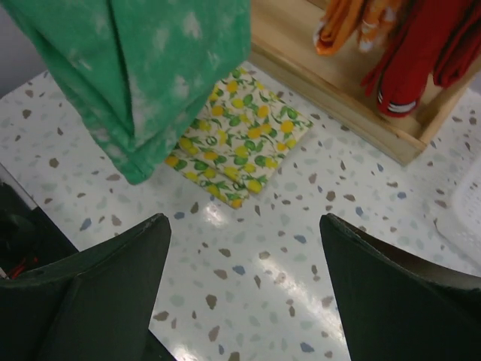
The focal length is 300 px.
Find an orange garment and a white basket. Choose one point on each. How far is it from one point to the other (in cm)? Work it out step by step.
Orange garment: at (340, 22), depth ≈ 39.2 cm
White basket: at (460, 222), depth ≈ 36.2 cm
Gap across the image ≈ 29.9 cm
Depth gap = 39.2 − 36.2 = 3.0 cm
Total distance = √(gap across the image² + depth gap²) = √(29.9² + 3.0²) = 30.1 cm
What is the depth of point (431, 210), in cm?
47.3
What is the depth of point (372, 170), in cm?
49.6
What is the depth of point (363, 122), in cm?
49.2
